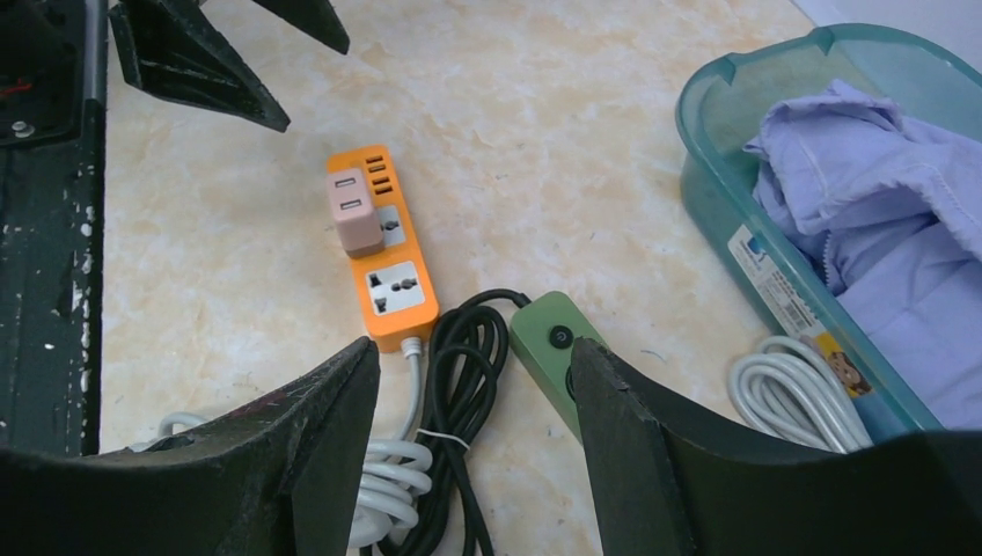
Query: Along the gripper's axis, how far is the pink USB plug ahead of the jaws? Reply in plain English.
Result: 6.3 inches ahead.
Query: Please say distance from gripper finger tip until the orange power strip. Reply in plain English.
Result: 7.5 inches.
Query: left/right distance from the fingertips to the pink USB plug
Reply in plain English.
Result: Probably 3.3 inches left.
